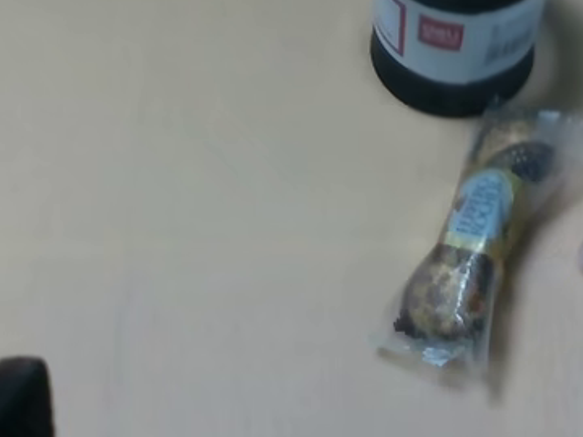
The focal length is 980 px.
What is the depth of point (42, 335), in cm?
43.7
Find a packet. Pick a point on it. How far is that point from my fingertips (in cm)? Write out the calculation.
Where the fingertips would meet: at (339, 420), depth: about 12.4 cm
Packet: at (525, 151), depth: about 43.0 cm
Ahead = object depth - fingertip depth = 43.0 - 12.4 = 30.6 cm
Right of the fingertips: about 9.0 cm
Down from the fingertips: about -4.3 cm
Total distance = sqrt(ahead^2 + right^2 + down^2) = sqrt(30.6^2 + 9.0^2 + (-4.3)^2) = 32.2 cm
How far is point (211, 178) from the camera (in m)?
0.472
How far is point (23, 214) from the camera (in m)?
0.467
